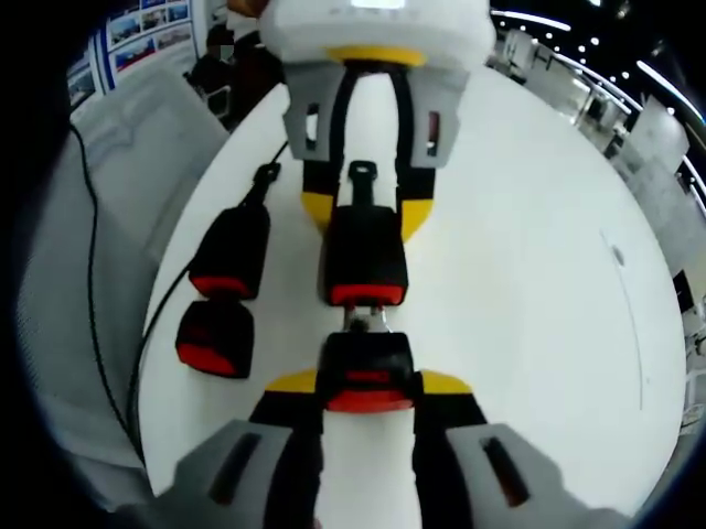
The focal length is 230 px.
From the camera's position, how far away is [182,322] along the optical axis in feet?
0.378

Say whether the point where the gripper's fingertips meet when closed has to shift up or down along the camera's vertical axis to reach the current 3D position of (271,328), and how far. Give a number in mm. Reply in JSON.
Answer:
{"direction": "up", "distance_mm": 22}

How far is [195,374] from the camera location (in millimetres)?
127

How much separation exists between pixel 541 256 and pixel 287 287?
237 mm

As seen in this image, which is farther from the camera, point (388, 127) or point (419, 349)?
point (388, 127)

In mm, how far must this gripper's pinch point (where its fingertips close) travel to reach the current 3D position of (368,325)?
33

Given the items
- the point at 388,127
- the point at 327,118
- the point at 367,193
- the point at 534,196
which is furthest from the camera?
the point at 388,127

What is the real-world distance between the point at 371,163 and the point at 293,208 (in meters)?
0.094

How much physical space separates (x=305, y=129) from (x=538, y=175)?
34.4 centimetres

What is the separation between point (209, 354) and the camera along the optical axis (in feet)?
0.357

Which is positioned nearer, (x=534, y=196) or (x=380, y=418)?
(x=380, y=418)

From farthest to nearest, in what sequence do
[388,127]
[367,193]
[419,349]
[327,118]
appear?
[388,127]
[367,193]
[419,349]
[327,118]

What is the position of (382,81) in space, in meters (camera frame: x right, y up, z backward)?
(0.052, 0.447, -0.415)

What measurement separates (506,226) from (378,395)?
0.197m

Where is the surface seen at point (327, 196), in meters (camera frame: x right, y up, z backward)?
(-0.021, 0.046, -0.140)

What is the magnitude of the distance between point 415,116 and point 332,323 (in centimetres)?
13.5

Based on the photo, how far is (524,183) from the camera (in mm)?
239

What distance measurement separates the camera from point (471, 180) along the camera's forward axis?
0.230m

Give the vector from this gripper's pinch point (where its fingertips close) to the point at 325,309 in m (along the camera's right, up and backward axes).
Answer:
(-0.027, 0.035, -0.031)

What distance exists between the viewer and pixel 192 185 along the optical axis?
0.776ft

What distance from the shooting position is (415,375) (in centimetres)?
11.7

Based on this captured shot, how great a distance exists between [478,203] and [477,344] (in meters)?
0.144

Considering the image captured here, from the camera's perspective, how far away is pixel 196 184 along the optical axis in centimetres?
24.3

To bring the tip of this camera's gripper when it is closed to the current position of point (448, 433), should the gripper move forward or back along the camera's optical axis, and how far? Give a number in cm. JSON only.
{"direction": "back", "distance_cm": 7.0}

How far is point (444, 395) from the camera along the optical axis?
8.1cm

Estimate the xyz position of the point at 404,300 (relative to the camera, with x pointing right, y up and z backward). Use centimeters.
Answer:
(3.1, -2.1, -16.1)
